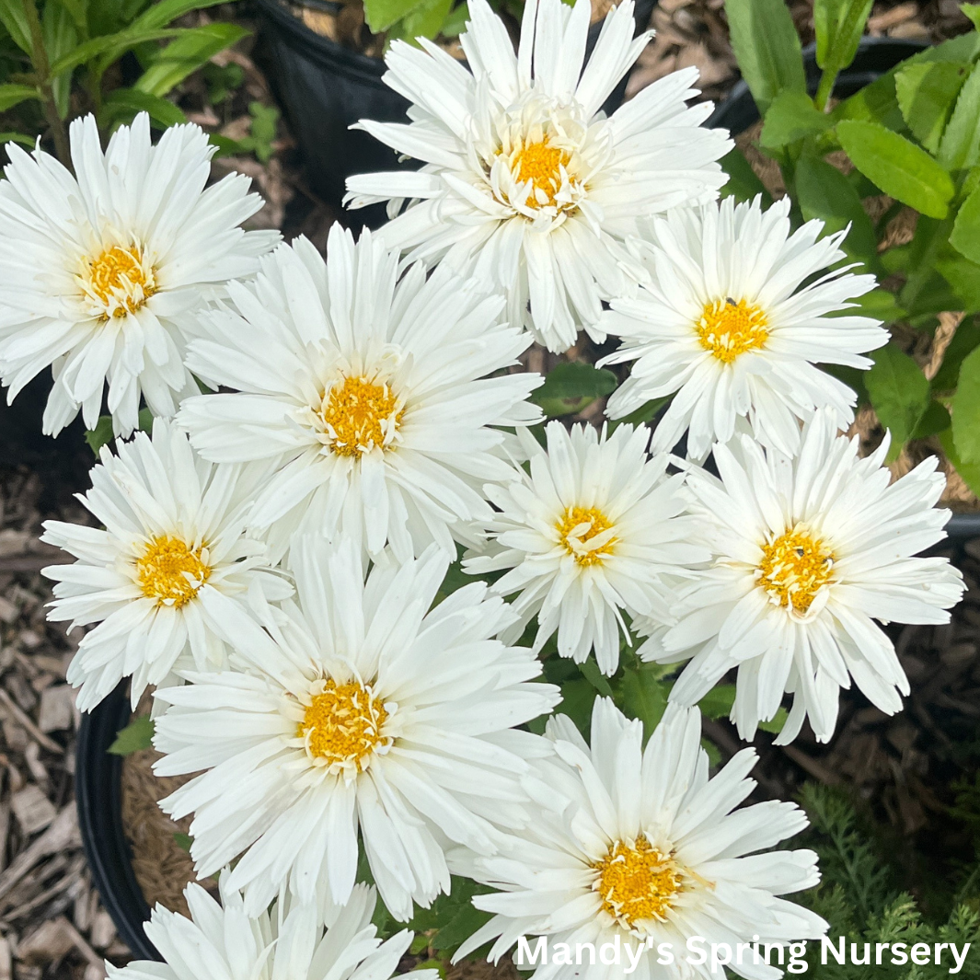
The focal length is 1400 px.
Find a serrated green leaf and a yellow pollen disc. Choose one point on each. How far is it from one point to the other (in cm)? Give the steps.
Serrated green leaf: at (897, 167), depth ≈ 41.2 cm
Yellow pollen disc: at (637, 882), depth ≈ 34.3 cm
Difference across the image ≈ 21.0 cm
Depth difference = 41.2 − 34.3 = 6.9 cm
Total distance = √(difference across the image² + depth difference²) = √(21.0² + 6.9²) = 22.1 cm
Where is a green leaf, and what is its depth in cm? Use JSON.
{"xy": [106, 49], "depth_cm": 49.1}
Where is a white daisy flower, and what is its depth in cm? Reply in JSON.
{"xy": [357, 735], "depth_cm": 32.9}
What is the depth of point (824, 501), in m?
0.36
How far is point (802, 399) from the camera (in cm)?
35.1
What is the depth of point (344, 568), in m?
0.31
